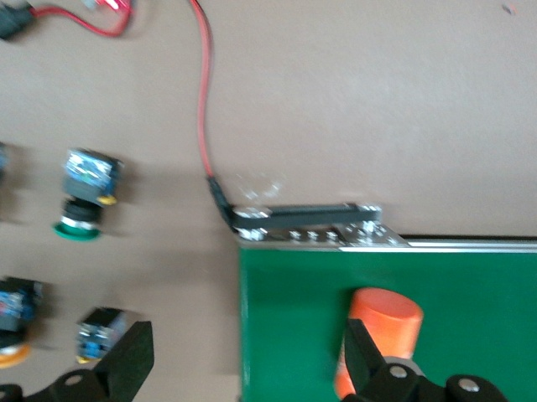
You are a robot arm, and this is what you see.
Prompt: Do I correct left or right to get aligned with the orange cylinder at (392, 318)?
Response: Right

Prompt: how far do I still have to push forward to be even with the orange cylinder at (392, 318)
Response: Around 6.7 centimetres

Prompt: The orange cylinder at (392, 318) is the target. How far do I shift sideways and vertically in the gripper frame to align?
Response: 9.7 centimetres to the right and 2.6 centimetres down

